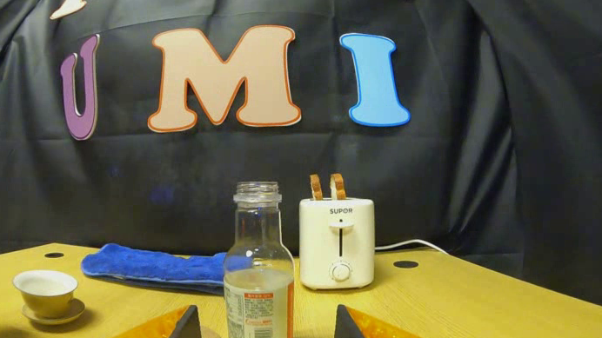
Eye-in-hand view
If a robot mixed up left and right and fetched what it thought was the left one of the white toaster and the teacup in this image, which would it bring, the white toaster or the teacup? the white toaster
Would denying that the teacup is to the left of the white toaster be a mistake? yes
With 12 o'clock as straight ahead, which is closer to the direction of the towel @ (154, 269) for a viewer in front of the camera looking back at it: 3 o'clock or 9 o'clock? 3 o'clock
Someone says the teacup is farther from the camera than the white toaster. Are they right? no
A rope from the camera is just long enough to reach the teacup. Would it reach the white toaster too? no
